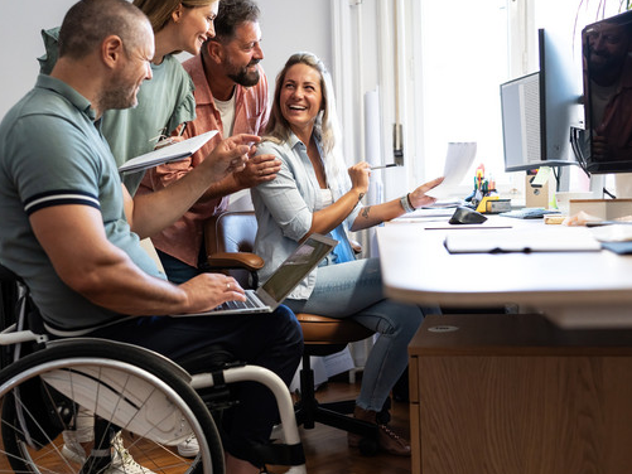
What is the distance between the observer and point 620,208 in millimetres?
1775

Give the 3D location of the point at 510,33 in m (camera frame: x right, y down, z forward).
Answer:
(0.85, -0.89, 3.46)

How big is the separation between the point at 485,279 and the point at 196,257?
5.68 ft

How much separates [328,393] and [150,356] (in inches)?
79.1

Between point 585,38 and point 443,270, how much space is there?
3.73 feet

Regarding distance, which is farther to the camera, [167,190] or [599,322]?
[167,190]

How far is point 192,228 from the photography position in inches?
101

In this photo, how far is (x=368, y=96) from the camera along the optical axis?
3.39 m

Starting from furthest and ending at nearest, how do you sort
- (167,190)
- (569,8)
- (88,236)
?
1. (569,8)
2. (167,190)
3. (88,236)

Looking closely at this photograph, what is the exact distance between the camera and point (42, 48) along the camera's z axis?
147 inches

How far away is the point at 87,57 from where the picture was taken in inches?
59.6

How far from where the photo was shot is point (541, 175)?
2478mm

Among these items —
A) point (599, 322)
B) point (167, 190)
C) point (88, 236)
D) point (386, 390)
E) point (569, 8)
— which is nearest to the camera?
point (599, 322)

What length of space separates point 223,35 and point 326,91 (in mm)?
374

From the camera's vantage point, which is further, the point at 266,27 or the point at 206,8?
the point at 266,27

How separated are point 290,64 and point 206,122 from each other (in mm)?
337

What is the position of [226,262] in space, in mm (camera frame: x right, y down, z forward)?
(-256, 74, 2277)

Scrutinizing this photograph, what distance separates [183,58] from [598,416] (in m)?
2.82

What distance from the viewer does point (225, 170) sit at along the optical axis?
1913 millimetres

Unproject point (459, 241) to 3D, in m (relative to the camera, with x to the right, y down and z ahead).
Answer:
(0.24, 0.01, 1.33)

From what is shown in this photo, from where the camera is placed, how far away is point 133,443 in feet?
5.37

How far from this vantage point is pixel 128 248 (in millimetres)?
1545

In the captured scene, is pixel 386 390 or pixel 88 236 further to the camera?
pixel 386 390
